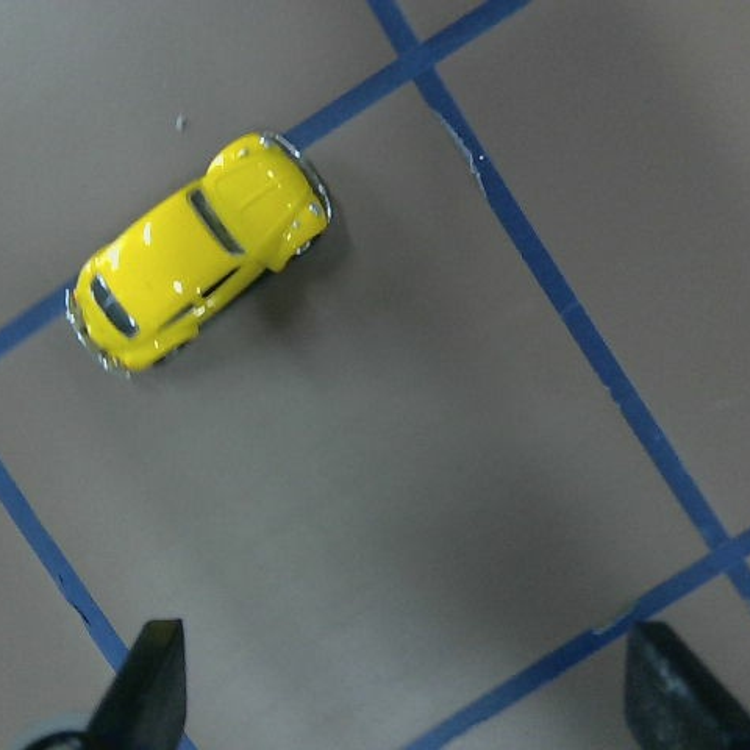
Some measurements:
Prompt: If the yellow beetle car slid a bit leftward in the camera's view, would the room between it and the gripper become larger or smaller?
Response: Larger.

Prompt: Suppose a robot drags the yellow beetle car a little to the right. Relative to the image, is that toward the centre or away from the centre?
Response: Toward the centre.

